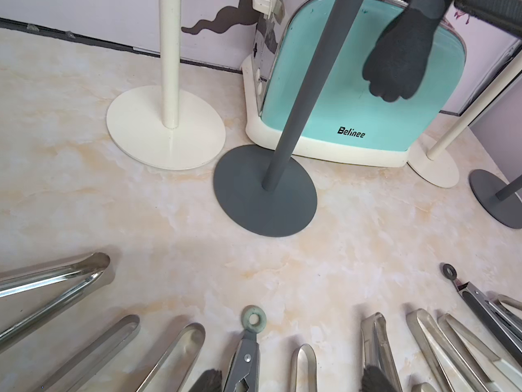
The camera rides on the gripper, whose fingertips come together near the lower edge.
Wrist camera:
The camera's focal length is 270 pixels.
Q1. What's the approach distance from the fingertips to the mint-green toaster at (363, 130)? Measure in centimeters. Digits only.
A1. 33.9

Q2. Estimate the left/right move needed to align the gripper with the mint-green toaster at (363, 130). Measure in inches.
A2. right 4.2

